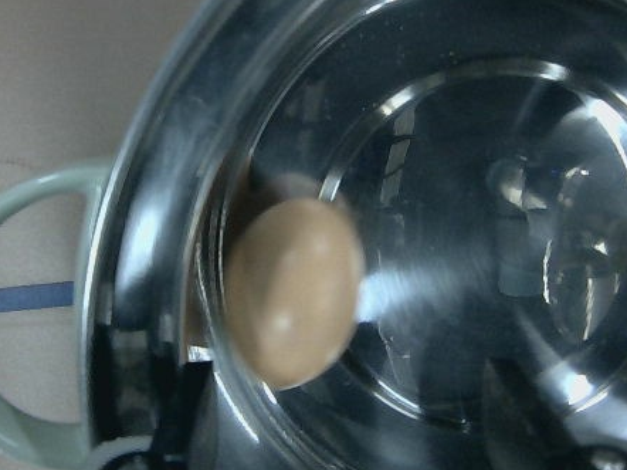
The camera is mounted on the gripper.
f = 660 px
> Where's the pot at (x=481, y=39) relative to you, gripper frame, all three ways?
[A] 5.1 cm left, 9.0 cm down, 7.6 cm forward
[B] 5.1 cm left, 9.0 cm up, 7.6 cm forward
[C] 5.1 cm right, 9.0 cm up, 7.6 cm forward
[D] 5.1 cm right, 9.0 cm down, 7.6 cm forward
C
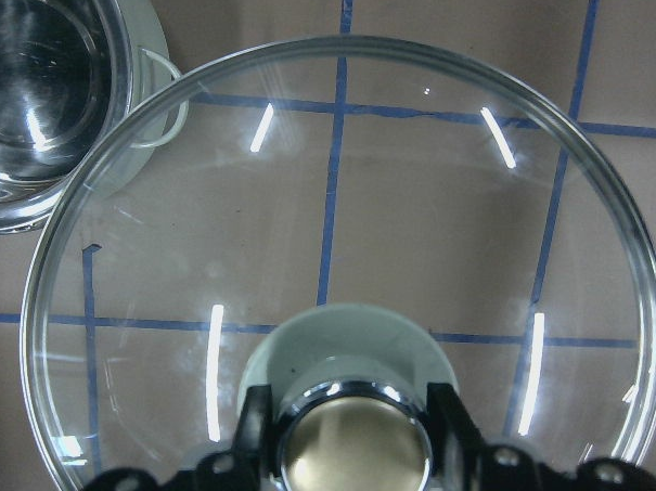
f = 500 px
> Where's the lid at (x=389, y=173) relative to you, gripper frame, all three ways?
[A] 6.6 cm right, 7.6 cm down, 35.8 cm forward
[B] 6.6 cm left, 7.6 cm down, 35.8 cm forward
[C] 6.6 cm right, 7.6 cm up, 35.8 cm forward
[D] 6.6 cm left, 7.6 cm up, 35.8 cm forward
C
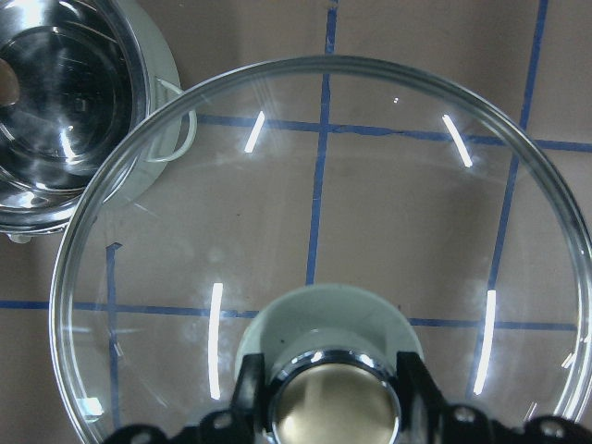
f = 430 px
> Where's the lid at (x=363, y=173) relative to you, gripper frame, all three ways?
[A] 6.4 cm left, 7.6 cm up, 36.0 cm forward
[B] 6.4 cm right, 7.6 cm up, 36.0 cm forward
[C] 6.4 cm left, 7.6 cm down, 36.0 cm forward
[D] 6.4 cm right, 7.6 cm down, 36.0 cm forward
B
